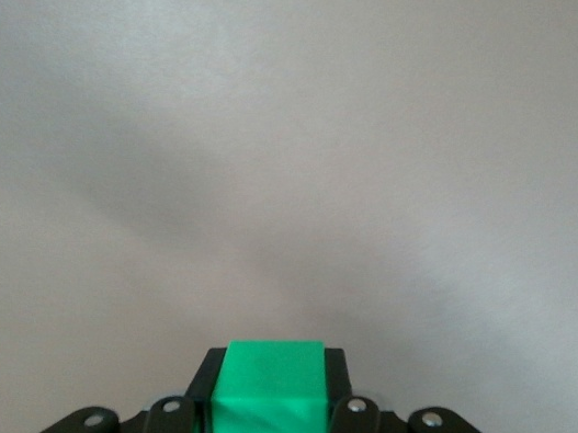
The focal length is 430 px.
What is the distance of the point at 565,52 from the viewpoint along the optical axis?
0.812 ft

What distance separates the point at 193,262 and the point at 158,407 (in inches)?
6.14

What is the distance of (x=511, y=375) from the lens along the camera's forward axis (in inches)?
10.86

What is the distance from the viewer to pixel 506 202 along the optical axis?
0.259m

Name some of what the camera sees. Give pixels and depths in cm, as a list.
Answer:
- green cube (267, 423): 11.8 cm

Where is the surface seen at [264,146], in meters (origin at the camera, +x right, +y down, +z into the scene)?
(-0.014, -0.042, 0.256)

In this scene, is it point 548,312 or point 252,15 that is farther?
point 548,312

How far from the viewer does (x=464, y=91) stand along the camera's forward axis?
0.821 feet

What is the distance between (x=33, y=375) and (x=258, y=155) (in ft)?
0.684

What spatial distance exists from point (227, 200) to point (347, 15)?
0.418 ft

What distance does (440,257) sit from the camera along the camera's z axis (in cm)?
26.5

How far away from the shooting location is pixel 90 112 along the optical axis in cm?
25.5

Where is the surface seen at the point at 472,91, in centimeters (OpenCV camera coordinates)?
(10.9, -7.4, 25.0)

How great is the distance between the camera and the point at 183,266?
0.269 m

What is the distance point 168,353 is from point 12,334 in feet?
0.333

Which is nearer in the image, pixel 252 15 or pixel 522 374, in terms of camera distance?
pixel 252 15

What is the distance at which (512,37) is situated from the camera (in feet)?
0.806
